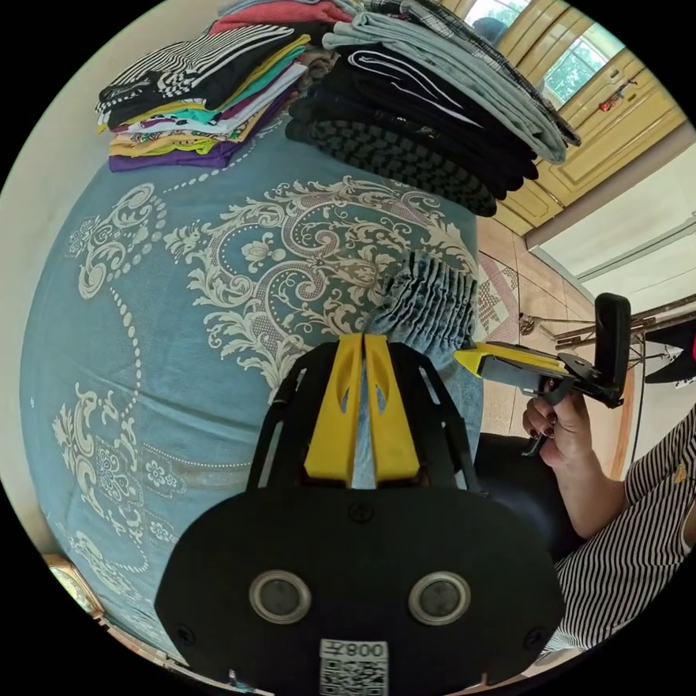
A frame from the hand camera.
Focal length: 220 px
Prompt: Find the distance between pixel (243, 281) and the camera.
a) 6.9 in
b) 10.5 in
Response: b

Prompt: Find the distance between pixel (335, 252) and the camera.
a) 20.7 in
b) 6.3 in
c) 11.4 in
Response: c

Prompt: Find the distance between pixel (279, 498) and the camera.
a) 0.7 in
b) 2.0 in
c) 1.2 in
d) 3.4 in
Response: b

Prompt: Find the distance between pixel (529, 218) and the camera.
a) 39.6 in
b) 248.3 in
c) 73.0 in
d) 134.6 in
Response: a

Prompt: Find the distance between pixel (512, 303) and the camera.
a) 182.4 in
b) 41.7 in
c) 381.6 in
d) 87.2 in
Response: b

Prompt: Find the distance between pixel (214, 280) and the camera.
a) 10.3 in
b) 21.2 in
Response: a

